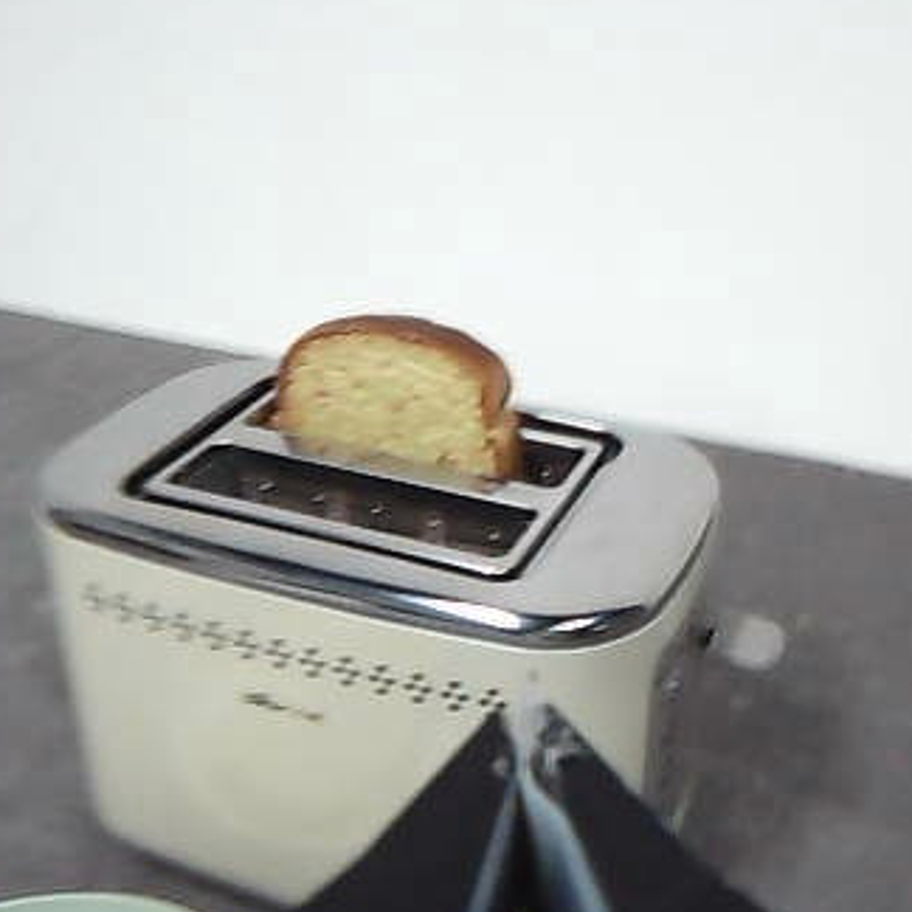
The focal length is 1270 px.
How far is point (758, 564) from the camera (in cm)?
75.1
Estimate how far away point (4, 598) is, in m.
0.714
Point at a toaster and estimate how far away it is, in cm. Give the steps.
Location: (367, 674)
Endpoints: (53, 591), (656, 702)
Apparent size = √((656 - 53)² + (702 - 591)²) = 613 px
True size ≈ 22.1 cm
Distance = focal length · true size / apparent size = 1270 · 22.1 / 613 = 45.8 cm
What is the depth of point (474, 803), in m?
0.105
